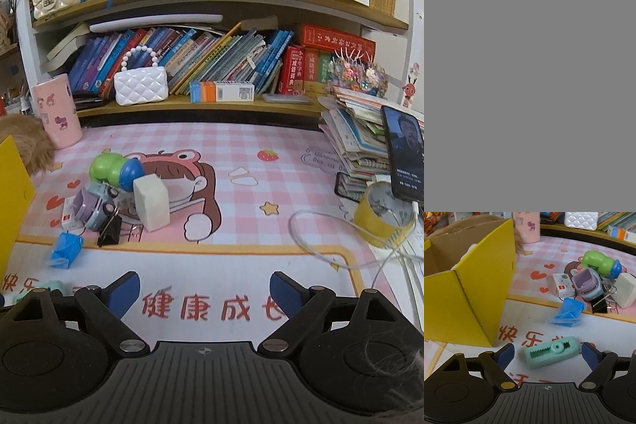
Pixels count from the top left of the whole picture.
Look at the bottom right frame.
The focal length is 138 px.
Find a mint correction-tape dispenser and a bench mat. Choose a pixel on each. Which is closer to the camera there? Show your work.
Mint correction-tape dispenser: pixel (552, 352), depth ≈ 15.4 cm
Bench mat: pixel (613, 332), depth ≈ 19.1 cm
Compare the depths: 15.4 < 19.1
Closer to the camera: mint correction-tape dispenser
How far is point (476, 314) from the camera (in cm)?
12.0
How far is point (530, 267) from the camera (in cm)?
30.5
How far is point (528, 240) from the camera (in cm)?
40.4
